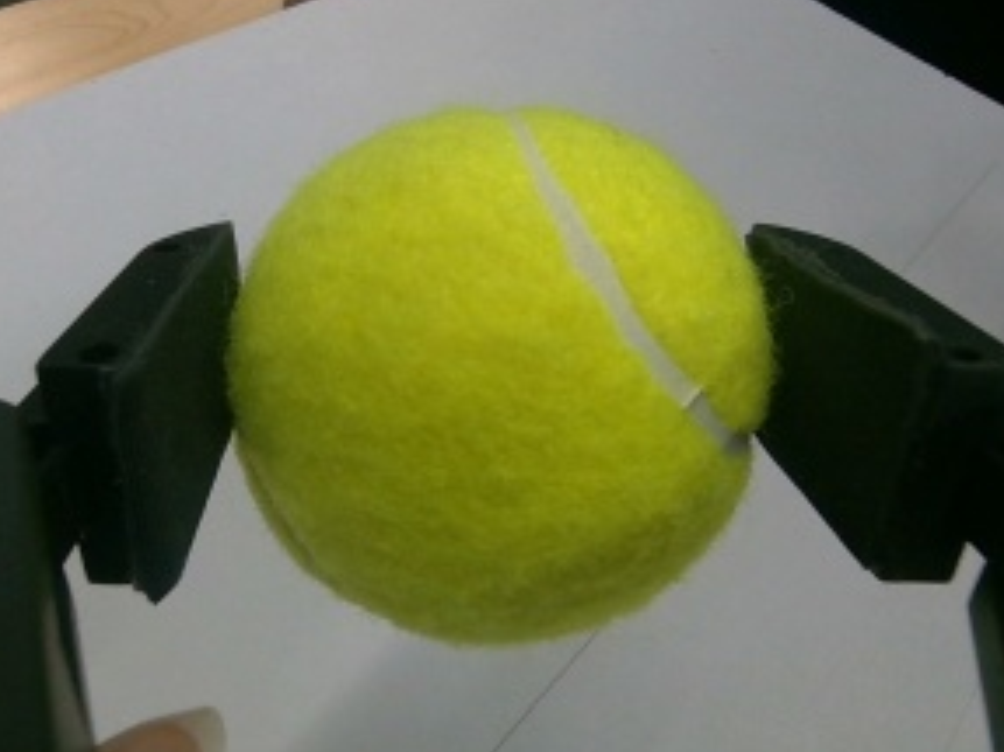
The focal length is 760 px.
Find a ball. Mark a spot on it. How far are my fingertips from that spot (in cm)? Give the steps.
Where the fingertips would meet: at (474, 310), depth ~ 10.8 cm
Ball: at (502, 372), depth ~ 7.9 cm
Forward = object depth - fingertip depth = 7.9 - 10.8 = -2.9 cm
Right of the fingertips ~ 0.2 cm
Down from the fingertips ~ 0.8 cm
Straight-line distance = sqrt(forward**2 + right**2 + down**2) = sqrt((-2.9)**2 + 0.2**2 + 0.8**2) = 3.0 cm
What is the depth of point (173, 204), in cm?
29.2
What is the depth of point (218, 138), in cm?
31.7
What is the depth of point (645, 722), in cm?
20.9
